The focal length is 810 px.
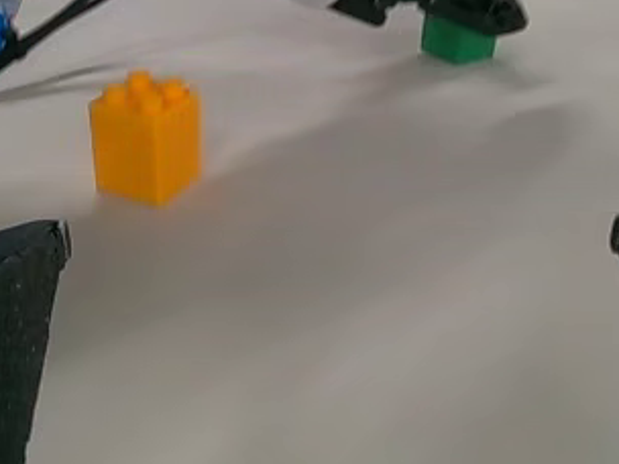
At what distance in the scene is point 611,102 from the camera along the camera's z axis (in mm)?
410

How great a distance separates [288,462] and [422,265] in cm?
9.9

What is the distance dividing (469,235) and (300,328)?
0.084m

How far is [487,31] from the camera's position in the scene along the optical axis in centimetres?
43.2

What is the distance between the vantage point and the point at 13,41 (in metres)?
0.404

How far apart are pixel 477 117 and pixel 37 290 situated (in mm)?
322

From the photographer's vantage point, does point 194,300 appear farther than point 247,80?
No

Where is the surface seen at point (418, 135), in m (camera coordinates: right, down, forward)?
(0.050, -0.045, 0.367)

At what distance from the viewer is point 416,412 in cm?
22.3

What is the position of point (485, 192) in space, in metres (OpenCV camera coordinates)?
(0.071, -0.017, 0.327)

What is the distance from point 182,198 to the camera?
1.023 feet

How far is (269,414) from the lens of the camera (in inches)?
8.69

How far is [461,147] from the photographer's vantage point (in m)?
0.359

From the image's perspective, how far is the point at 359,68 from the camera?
16.96 inches

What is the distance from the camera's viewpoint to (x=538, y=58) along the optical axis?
45.9 centimetres

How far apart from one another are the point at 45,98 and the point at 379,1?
6.63 inches

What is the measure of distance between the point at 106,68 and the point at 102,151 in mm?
120

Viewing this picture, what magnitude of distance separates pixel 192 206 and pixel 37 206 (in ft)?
0.188

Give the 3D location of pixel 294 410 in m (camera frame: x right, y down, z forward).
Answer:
(-0.004, 0.048, 0.222)
